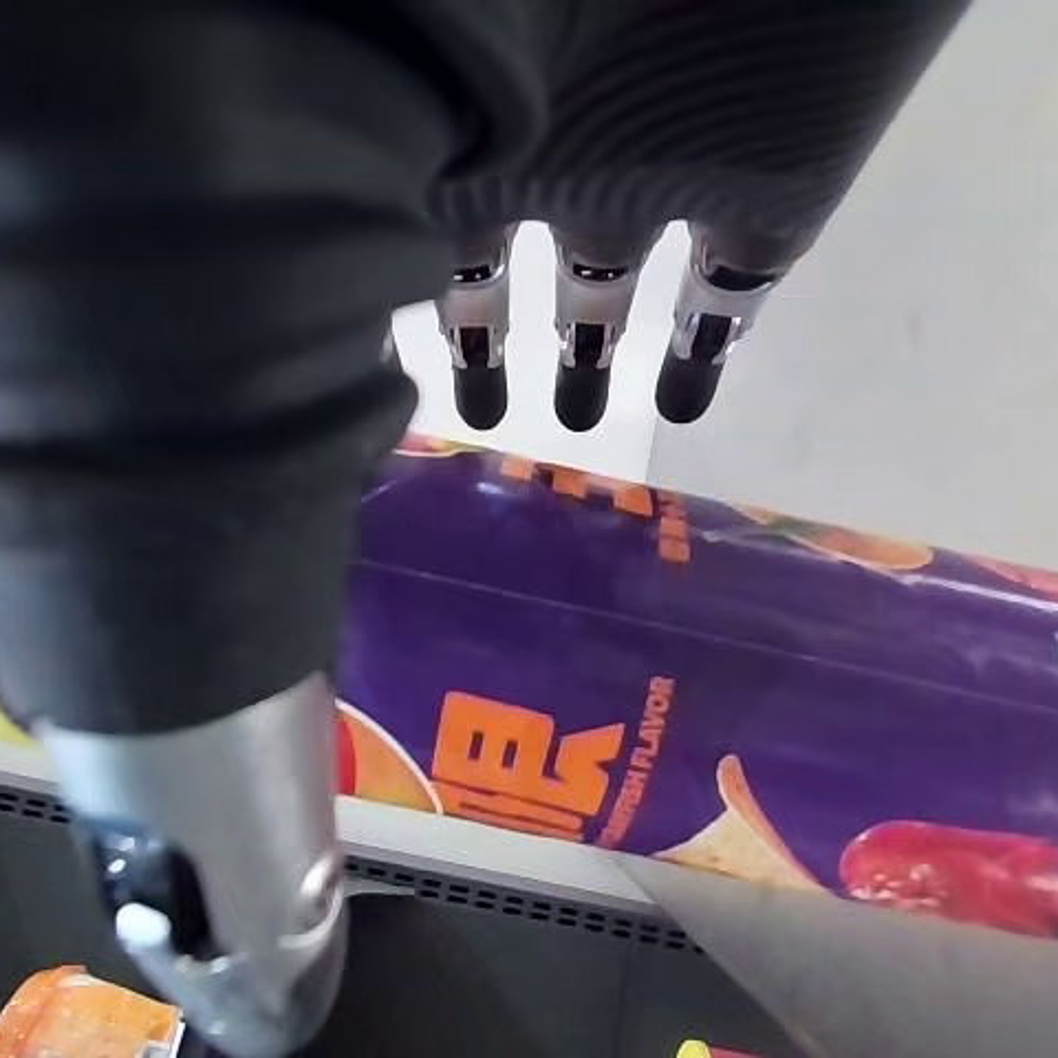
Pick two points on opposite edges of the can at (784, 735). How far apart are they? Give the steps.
Real size ≈ 5.6 cm
Edge pixels: (755, 878), (829, 524)
Size in the image = √((829 - 755)² + (878 - 524)²) = 362 px
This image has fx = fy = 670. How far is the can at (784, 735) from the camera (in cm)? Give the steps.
Depth = focal length × real size / size in the image = 670 × 5.6 / 362 = 10.4 cm
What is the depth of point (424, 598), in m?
0.099
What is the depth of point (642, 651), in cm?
10.0
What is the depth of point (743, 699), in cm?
10.0
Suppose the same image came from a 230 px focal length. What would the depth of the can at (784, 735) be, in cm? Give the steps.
Depth = focal length × real size / size in the image = 230 × 5.6 / 362 = 3.6 cm
